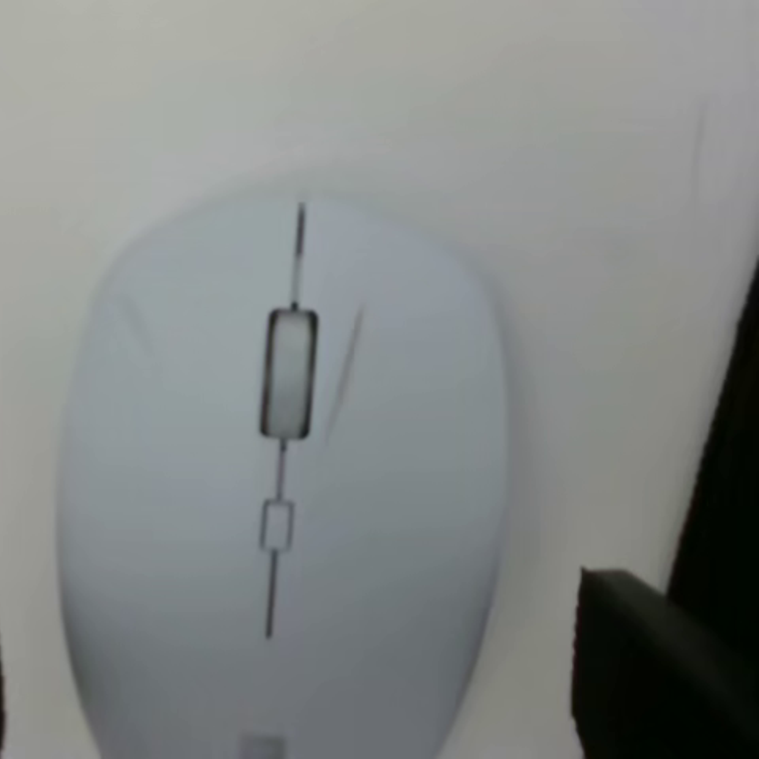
Question: What does the arm have to do, in the gripper's frame, to bring its fingertips to the mouse, in cm? A rough figure will do.
Answer: Should be 0 centimetres right, 1 centimetre up and 2 centimetres forward.

